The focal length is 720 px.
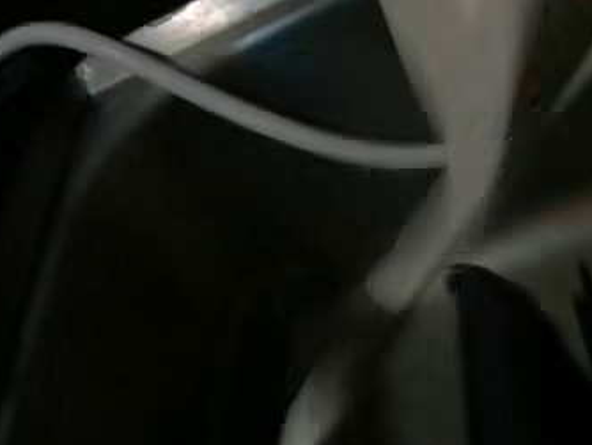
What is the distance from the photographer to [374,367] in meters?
0.40

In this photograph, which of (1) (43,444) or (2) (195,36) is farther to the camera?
(2) (195,36)

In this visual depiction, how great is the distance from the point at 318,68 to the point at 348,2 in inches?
1.31

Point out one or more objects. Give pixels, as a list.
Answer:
- handle (429, 226)

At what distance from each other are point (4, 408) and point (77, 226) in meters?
0.09

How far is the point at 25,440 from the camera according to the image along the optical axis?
241 mm

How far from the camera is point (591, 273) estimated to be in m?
0.36

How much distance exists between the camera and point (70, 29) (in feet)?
1.10

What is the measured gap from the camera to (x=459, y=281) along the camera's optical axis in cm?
10.0

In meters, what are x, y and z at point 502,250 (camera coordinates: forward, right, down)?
(0.381, 0.112, 0.015)

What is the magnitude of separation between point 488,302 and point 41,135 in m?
0.27

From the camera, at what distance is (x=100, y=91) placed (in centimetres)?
34.3

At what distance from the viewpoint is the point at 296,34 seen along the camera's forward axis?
319 millimetres

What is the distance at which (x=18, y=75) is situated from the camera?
341 mm

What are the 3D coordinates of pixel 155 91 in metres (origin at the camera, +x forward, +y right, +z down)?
(0.330, -0.065, -0.062)

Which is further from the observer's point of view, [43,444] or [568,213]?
[568,213]

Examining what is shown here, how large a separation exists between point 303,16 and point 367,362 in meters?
0.19
